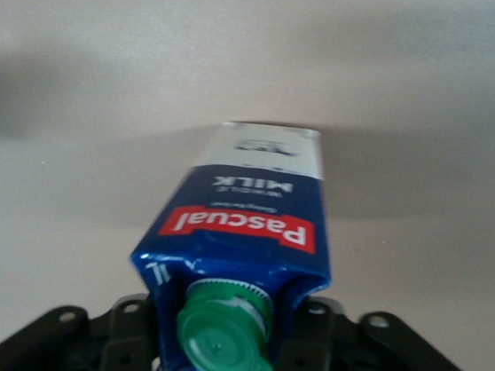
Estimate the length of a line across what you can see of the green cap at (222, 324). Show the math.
Real span ≈ 3.1 cm
Edge pixels: (176, 324), (271, 324)
Apparent span = 271 − 176 = 95 px
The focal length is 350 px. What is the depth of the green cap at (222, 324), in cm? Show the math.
Distance from the camera = focal length × real span ÷ apparent span = 350 × 3.1 ÷ 95 = 11.4 cm
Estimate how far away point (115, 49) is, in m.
0.278
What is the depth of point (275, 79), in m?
0.275
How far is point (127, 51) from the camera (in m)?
0.278
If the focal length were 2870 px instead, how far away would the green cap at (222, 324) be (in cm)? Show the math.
Distance from the camera = focal length × real span ÷ apparent span = 2870 × 3.1 ÷ 95 = 93.7 cm
